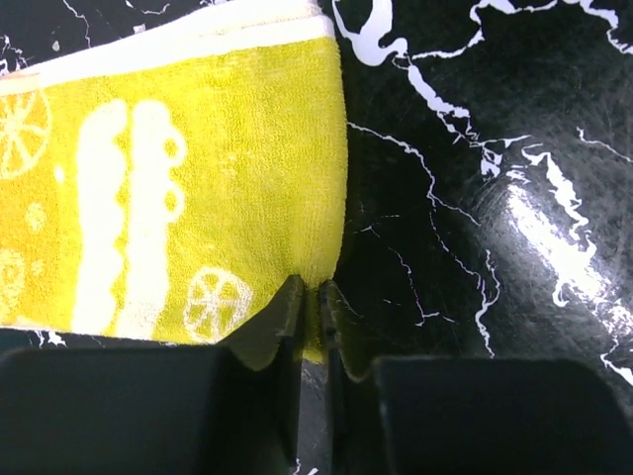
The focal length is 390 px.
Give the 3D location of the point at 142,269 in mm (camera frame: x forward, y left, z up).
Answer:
(164, 75, -12)

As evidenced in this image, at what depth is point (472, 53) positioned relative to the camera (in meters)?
0.12

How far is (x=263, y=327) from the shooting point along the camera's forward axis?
0.10 meters

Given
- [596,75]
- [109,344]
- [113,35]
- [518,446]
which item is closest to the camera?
[518,446]

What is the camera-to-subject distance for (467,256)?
0.13 m

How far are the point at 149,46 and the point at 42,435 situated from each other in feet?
0.50

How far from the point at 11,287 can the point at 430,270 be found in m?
0.20

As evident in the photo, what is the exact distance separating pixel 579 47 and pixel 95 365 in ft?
0.47

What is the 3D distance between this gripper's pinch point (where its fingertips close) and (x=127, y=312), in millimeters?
85

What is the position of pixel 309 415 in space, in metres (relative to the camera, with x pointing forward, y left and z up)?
(0.083, 0.002, -0.038)

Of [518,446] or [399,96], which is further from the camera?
[399,96]

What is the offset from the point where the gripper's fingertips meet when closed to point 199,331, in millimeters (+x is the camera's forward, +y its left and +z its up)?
(10, 47, -18)

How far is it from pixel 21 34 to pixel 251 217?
0.15 metres

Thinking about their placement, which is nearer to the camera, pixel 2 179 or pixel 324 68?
pixel 324 68

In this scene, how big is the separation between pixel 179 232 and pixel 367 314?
0.269ft

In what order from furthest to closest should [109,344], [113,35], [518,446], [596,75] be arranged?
[109,344] → [113,35] → [596,75] → [518,446]

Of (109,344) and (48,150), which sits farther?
(109,344)

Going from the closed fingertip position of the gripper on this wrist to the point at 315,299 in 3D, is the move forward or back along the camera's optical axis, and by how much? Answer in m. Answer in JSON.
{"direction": "back", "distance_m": 0.029}

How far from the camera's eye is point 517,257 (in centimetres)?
12.9

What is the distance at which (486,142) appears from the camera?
127 mm

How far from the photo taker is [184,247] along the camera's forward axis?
156 mm

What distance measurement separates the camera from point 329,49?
0.13 m

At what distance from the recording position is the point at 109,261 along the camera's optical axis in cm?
17.0

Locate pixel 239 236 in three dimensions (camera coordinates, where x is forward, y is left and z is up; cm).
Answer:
(14.8, 3.0, 0.2)

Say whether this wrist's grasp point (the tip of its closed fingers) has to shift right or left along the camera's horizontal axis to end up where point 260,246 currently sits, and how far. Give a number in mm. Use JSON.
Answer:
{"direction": "left", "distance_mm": 20}

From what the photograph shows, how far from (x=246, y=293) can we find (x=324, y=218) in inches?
1.72

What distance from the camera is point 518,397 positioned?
31 mm
